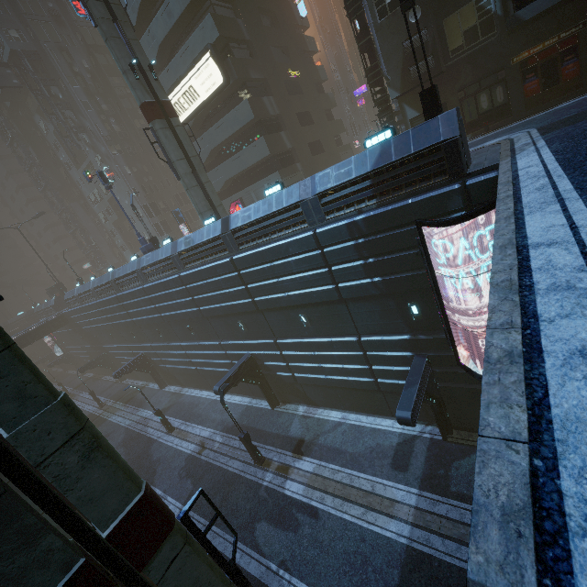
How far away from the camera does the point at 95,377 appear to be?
48.9m

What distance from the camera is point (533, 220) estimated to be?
4660 millimetres

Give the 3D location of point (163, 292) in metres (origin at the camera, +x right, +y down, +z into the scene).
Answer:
(-10.35, -0.11, 23.41)

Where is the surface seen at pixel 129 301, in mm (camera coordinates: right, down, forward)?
(-15427, 735, 27656)

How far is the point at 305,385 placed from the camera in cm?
2014

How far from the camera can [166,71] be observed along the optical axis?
2645 centimetres

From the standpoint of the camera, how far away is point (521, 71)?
53.4 ft

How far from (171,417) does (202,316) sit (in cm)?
1228

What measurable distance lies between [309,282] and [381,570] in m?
12.1

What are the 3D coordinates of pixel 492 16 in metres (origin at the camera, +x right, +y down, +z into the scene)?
(10.68, -14.87, 15.78)

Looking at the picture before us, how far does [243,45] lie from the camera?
82.4 feet

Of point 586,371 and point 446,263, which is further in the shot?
point 446,263

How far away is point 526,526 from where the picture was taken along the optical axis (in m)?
1.52

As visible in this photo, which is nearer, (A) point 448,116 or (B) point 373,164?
(A) point 448,116

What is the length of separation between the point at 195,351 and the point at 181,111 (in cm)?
2222

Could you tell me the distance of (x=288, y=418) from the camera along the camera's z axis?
2088 centimetres

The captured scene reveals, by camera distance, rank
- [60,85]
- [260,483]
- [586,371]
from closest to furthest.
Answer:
[586,371], [260,483], [60,85]

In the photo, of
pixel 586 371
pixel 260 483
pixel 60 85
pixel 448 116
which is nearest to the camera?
pixel 586 371

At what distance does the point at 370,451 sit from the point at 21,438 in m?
15.5

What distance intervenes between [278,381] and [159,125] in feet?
61.6

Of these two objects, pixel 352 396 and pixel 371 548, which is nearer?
pixel 371 548

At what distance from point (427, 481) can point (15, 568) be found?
14.4 m

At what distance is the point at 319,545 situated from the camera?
12984mm
